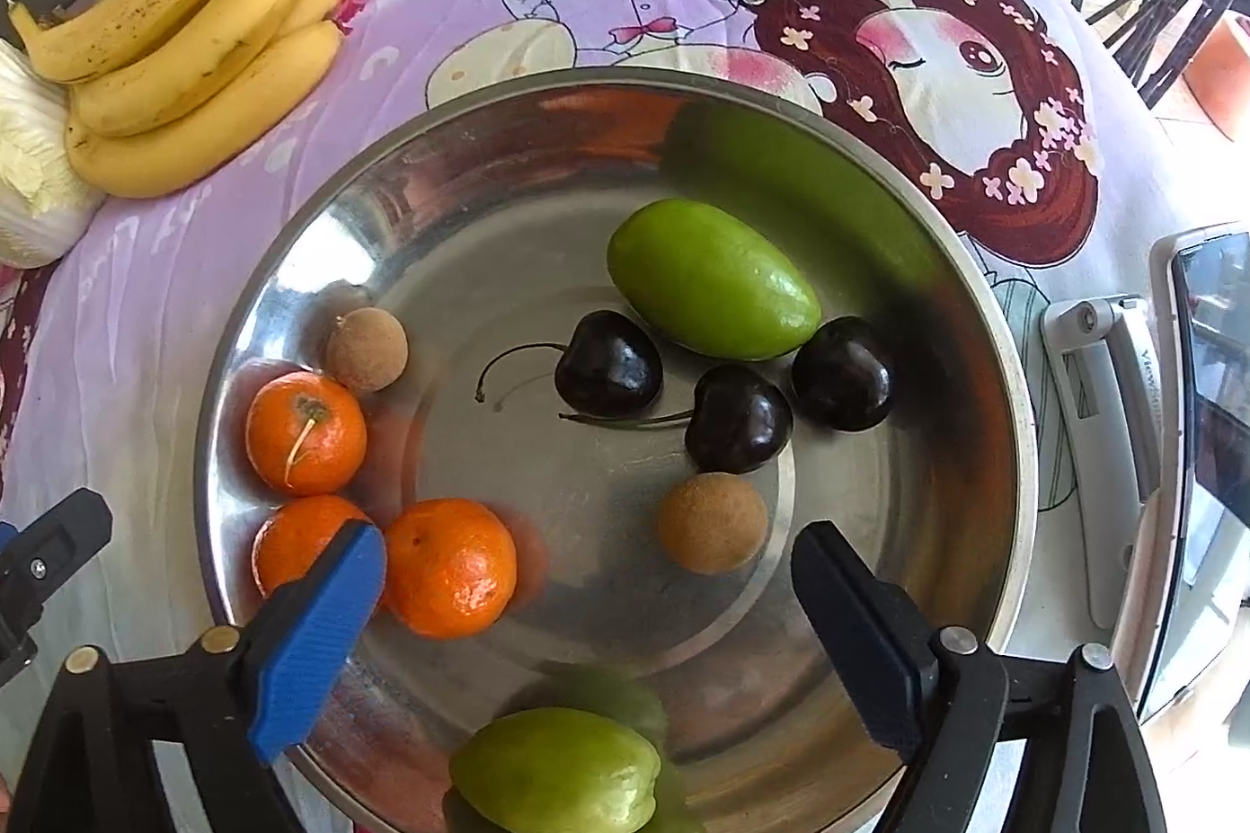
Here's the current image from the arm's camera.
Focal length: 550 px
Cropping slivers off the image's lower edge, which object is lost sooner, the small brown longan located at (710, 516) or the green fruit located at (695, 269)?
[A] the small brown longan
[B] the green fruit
A
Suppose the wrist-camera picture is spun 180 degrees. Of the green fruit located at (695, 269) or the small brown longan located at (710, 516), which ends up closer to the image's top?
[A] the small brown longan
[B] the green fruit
A
